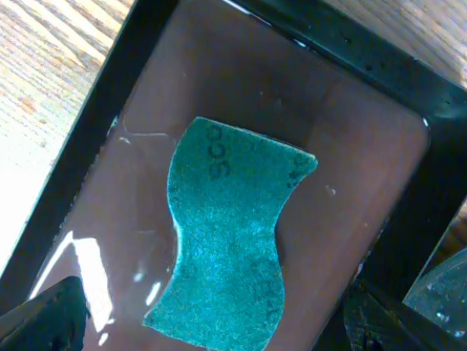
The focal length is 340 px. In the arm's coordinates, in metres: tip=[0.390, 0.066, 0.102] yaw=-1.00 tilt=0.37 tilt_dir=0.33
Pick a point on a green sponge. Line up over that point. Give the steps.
Green sponge: at (225, 233)
Going straight down, the gripper lands at: (200, 226)
Offset right in the image ≈ 0.013 m
Offset up in the image ≈ -0.004 m
Image right, in the arm's axes = (cos(yaw), sin(yaw)) = (cos(-1.00), sin(-1.00)) = (0.540, -0.841)
Image up, in the arm's axes = (-sin(yaw), cos(yaw)) = (0.841, 0.540)
Move = offset right × image right + offset up × image up = 0.013 × (0.540, -0.841) + (-0.004) × (0.841, 0.540) = (0.004, -0.013) m
Target = tip + move = (0.390, 0.066) + (0.004, -0.013) = (0.394, 0.053) m
Distance to move = √(0.004² + (-0.013)²) = 0.014 m
Lined up already (within 0.02 m)? 0.014 < 0.02, so yes
